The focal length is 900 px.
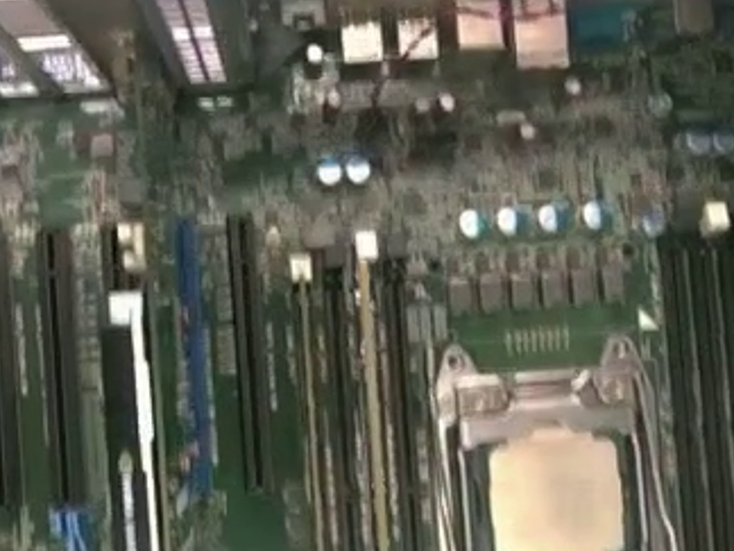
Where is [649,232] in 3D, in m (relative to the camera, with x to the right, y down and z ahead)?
(0.093, -0.014, 0.302)

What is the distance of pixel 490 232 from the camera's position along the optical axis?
30.2 centimetres

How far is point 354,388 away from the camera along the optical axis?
0.296 metres

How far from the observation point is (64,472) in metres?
0.285

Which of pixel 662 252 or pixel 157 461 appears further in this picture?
pixel 662 252

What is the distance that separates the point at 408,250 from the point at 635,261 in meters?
0.077

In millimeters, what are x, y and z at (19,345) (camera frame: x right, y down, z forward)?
(-113, 23, 288)

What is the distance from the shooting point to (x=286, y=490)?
0.962 ft

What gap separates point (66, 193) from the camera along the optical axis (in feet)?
0.959

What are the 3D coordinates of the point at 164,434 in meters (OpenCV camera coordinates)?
(-0.051, 0.040, 0.225)

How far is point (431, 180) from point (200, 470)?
12.1 cm

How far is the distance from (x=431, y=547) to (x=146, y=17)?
0.609 ft

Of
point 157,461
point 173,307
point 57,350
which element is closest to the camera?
point 157,461

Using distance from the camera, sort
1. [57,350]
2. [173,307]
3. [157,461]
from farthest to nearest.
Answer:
[57,350], [173,307], [157,461]

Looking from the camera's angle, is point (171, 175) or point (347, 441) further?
point (347, 441)

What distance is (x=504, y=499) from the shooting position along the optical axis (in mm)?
293

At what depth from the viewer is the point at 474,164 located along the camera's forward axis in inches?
11.94

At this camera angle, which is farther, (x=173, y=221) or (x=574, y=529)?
(x=574, y=529)

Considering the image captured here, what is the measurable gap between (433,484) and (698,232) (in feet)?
0.394

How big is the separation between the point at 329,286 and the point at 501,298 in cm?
5.7

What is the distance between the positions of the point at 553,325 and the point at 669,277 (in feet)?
0.140

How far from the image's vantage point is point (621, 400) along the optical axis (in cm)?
30.0

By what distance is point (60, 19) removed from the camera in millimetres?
211
